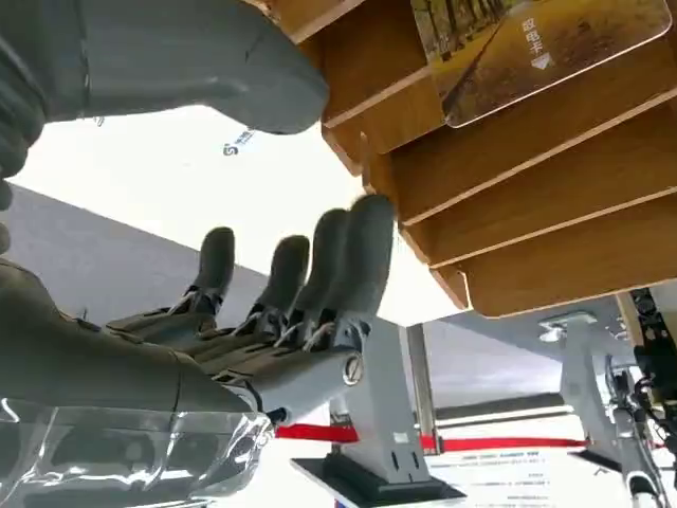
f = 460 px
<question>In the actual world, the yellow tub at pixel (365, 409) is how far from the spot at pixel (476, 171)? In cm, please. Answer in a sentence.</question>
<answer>I don't see the yellow tub anywhere in the frame.</answer>
